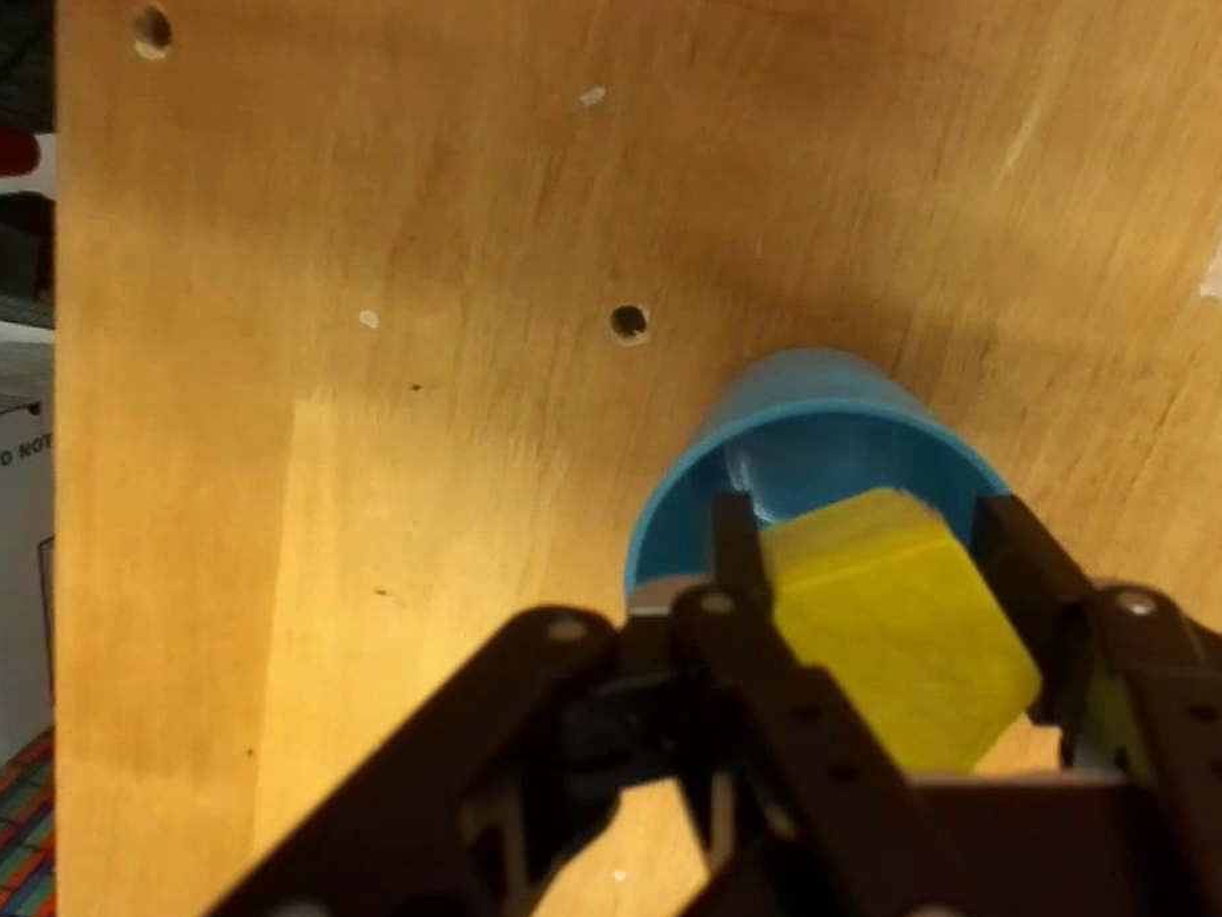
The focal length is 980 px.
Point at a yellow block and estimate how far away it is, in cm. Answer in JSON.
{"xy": [892, 619], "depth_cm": 14.0}
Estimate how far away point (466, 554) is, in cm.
27.3
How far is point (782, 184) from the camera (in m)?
0.233
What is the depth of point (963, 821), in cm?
8.9
